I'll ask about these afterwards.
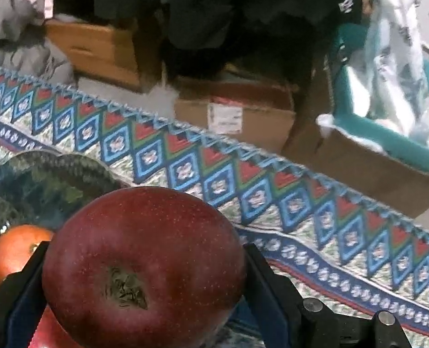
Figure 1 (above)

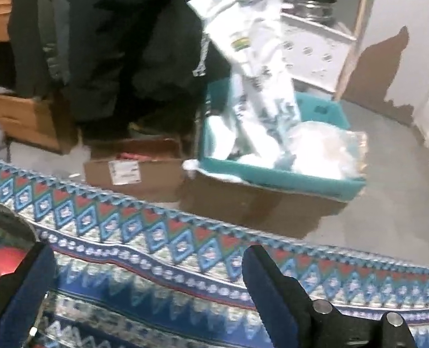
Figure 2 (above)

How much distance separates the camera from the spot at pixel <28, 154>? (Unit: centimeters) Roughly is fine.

The spot at pixel <28, 154> sits about 83 centimeters away.

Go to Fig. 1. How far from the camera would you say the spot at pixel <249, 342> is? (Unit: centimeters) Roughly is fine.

It's 17 centimeters away.

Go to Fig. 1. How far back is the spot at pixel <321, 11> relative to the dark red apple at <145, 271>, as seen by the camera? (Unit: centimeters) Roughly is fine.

The gap is 31 centimeters.

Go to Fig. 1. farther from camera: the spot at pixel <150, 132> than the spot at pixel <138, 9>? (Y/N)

N

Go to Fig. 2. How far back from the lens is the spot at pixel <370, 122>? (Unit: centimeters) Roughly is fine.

Estimated at 145 centimeters.

